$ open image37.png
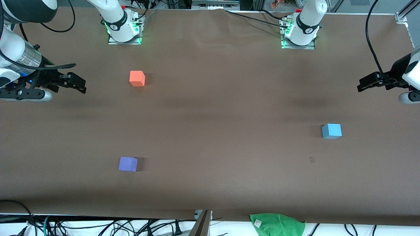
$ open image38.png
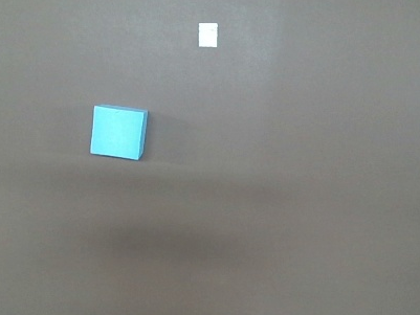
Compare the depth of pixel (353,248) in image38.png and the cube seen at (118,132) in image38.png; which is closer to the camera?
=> cube seen at (118,132) in image38.png
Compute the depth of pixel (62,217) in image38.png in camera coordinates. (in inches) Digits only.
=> 22.3
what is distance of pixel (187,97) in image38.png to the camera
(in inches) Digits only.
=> 21.6
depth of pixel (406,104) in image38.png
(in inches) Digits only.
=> 22.4
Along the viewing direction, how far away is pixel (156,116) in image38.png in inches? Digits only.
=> 21.7
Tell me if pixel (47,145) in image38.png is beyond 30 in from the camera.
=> No
